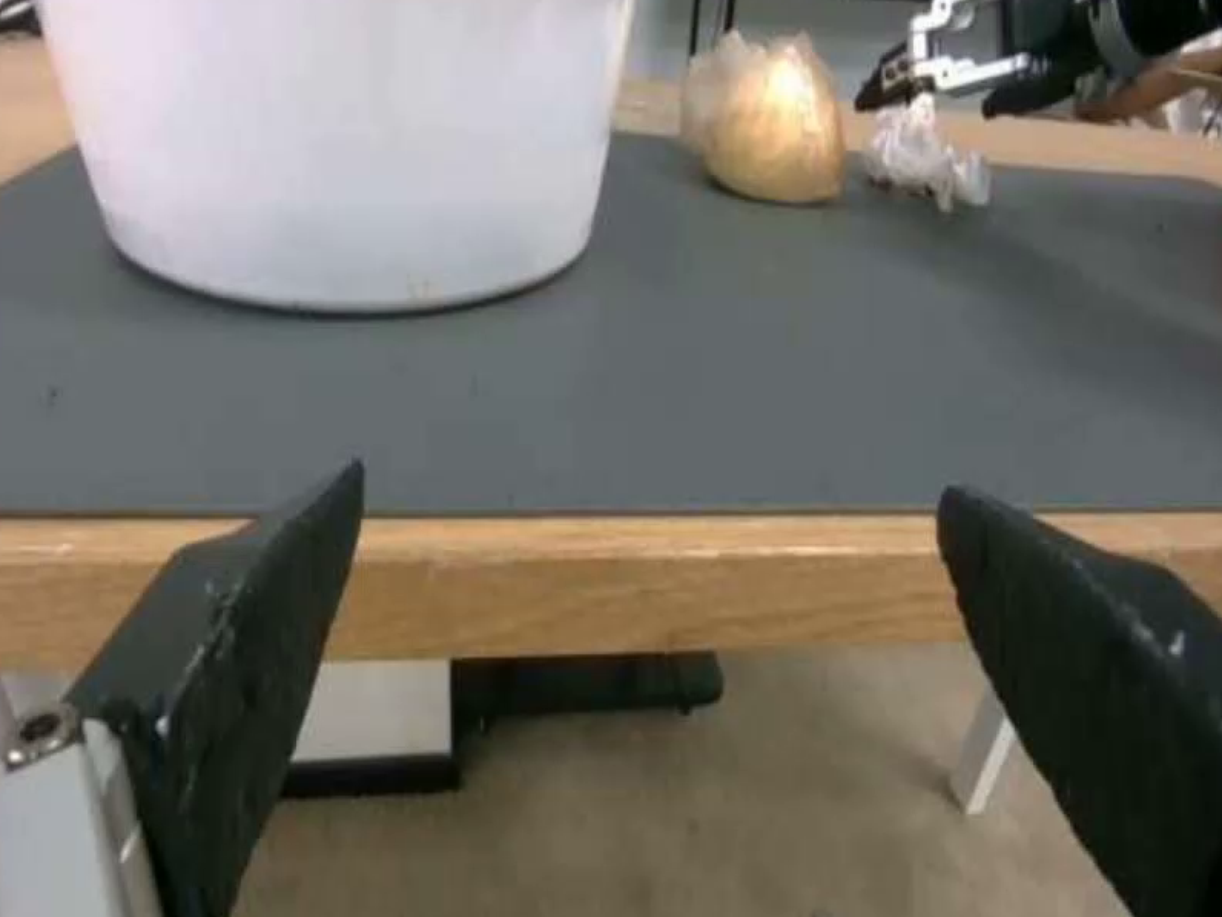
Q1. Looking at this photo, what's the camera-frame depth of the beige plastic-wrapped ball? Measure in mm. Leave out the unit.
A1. 398

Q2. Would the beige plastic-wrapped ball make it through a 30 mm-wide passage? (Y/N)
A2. N

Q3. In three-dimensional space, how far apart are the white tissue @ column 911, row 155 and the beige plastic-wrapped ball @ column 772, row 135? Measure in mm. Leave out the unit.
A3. 106

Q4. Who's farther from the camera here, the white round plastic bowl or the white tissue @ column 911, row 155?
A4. white tissue

